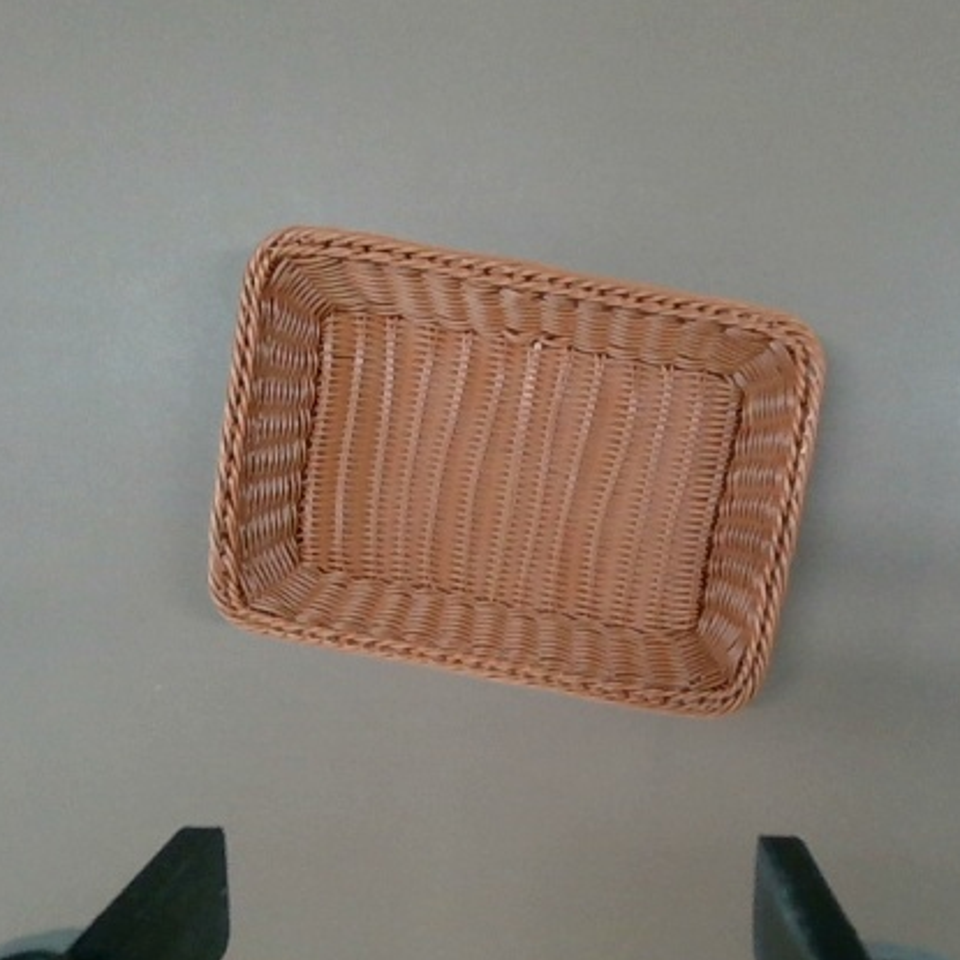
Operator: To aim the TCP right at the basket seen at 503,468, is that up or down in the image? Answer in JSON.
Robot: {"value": "up"}
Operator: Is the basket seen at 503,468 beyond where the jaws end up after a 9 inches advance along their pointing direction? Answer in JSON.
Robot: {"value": true}
